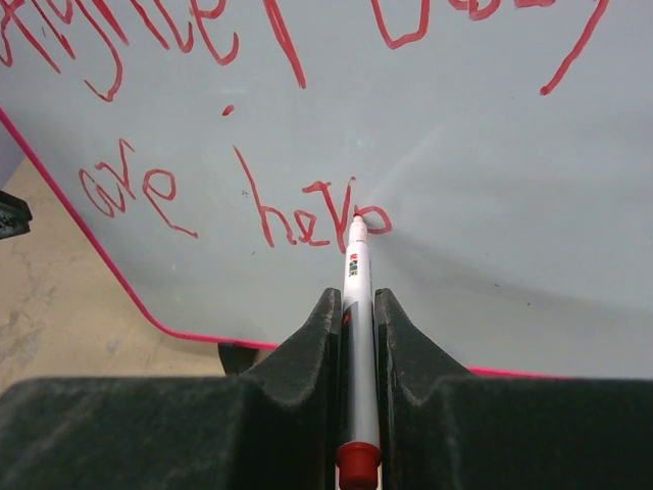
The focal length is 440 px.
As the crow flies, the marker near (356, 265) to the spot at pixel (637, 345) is 13.8 cm.
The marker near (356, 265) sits 16.4 cm from the camera.
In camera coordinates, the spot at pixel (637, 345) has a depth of 18.8 cm.
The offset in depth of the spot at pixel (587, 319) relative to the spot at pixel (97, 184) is -8.0 cm.
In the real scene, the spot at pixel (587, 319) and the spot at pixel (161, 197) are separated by 22.8 cm, point to point.
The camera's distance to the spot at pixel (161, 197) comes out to 25.6 cm.
